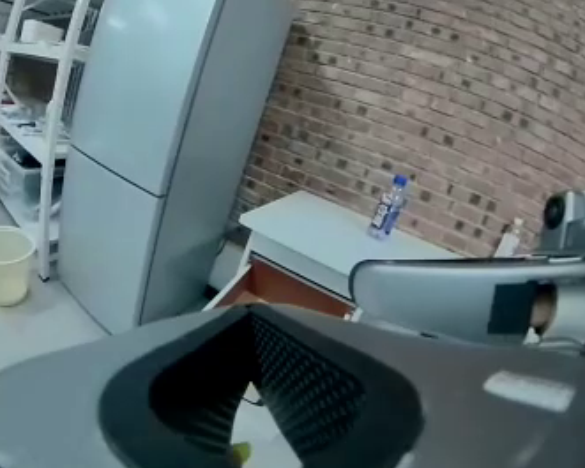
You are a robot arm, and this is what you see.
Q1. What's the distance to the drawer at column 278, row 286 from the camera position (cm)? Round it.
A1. 73

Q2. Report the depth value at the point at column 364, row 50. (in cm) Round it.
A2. 94

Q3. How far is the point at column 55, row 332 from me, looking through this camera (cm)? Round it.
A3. 80

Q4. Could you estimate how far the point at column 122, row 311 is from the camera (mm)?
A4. 844

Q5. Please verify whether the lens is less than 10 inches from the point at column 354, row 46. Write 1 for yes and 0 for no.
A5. 0

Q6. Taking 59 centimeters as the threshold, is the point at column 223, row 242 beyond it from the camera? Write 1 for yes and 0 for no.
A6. 1

